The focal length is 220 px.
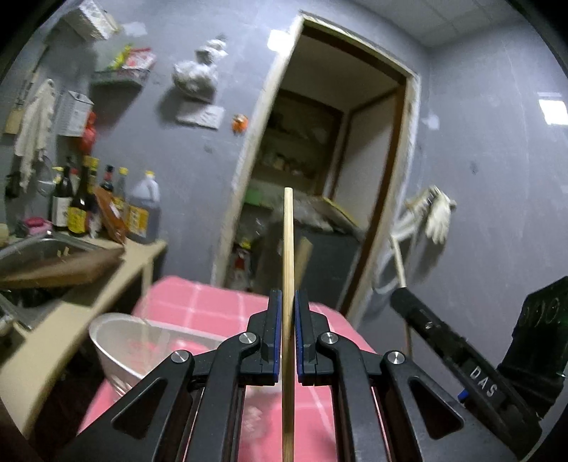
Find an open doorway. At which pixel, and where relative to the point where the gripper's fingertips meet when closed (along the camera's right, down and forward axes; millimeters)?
(338, 160), offset (519, -814, 1870)

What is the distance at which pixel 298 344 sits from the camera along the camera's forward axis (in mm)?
78

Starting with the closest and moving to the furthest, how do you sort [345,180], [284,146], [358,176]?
[358,176], [345,180], [284,146]

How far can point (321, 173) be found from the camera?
211.8cm

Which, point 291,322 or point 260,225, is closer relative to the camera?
point 291,322

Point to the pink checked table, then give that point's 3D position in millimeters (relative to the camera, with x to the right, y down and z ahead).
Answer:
[199, 294], at (-196, 125, 460)

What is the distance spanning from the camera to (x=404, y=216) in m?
0.946

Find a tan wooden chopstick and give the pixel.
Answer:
(288,234)

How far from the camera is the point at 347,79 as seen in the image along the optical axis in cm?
147.6

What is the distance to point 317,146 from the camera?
2.089m

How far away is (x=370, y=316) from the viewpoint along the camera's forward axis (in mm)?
1058

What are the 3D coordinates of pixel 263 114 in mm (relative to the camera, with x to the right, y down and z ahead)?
(-85, -489, 747)

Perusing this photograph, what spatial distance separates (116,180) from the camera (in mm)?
647

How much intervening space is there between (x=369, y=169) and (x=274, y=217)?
78.4 centimetres

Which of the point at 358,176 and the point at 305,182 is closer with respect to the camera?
the point at 358,176

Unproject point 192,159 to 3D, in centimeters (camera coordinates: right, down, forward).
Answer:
(-34.3, -29.7, 71.6)

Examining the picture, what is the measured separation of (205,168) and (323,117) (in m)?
1.784

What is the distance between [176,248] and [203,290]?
0.386 metres

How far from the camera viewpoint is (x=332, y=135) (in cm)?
202.4

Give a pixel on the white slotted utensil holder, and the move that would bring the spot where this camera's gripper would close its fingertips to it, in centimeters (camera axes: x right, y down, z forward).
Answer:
[117, 341], offset (-16.8, 6.7, 2.2)

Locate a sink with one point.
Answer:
(43, 249)

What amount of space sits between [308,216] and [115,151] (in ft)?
3.765
